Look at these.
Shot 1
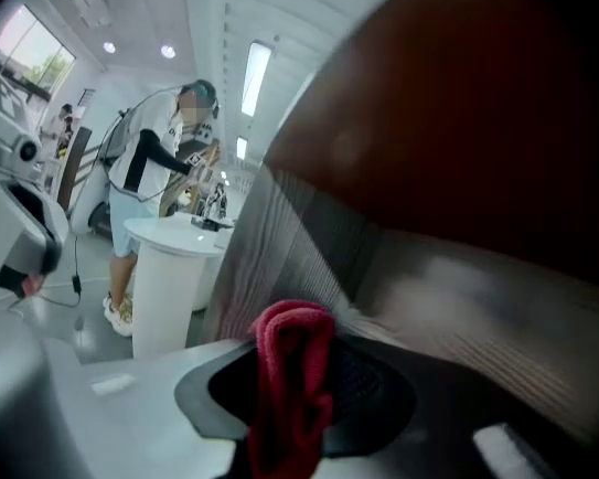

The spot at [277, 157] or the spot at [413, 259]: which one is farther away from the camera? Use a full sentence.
Between the spot at [277, 157] and the spot at [413, 259], the more distant from the lens is the spot at [413, 259].
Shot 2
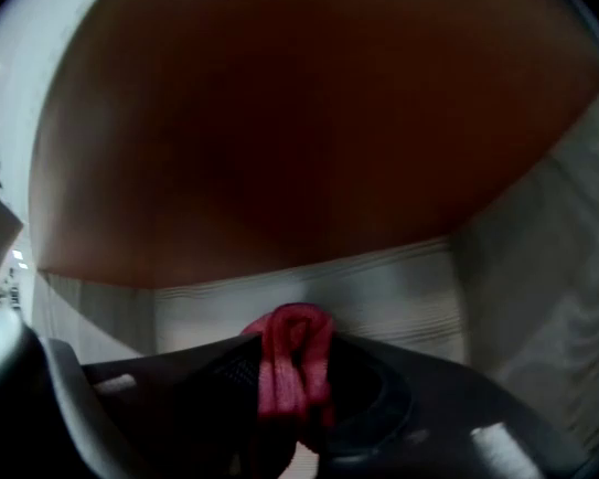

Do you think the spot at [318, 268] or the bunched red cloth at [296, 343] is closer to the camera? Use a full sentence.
When the spot at [318, 268] and the bunched red cloth at [296, 343] are compared by distance to the camera, the closer is the bunched red cloth at [296, 343].
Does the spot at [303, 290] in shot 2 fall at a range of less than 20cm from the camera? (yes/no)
Yes
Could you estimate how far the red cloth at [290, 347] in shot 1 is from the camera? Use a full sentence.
The range from the camera to the red cloth at [290, 347] in shot 1 is 9cm.
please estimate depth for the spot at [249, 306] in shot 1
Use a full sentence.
The z-distance from the camera to the spot at [249, 306] in shot 1 is 12cm.
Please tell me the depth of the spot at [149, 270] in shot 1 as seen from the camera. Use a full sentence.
From where the picture was taken, the spot at [149, 270] in shot 1 is about 47cm away.
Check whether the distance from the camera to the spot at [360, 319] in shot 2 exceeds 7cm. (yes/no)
Yes
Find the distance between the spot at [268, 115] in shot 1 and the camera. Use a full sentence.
In camera coordinates, the spot at [268, 115] in shot 1 has a depth of 234cm.
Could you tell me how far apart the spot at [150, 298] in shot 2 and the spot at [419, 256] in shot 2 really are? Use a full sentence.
The real-world distance between the spot at [150, 298] in shot 2 and the spot at [419, 256] in shot 2 is approximately 27cm.
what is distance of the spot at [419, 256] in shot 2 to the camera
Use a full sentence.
The spot at [419, 256] in shot 2 lies at roughly 11cm from the camera.
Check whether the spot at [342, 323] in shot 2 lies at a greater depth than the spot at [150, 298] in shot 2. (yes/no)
No
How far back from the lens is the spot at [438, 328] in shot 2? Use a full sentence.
From the lens, the spot at [438, 328] in shot 2 is about 9cm away.
